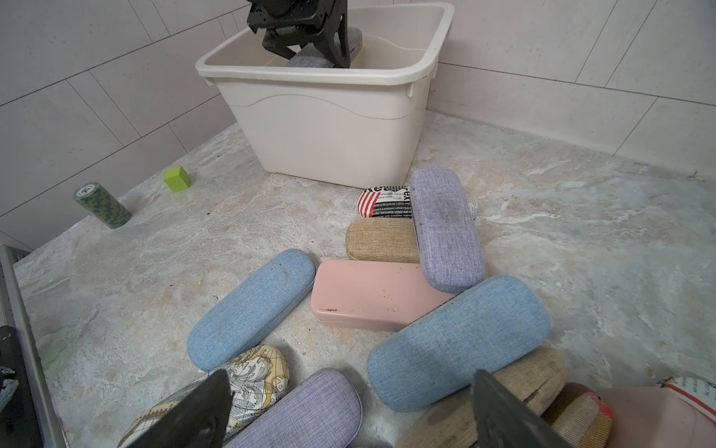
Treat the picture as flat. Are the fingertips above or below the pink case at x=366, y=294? below
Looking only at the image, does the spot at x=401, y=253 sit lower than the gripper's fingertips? no
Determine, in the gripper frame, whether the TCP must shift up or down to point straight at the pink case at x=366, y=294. down
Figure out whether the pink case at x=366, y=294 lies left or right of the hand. right
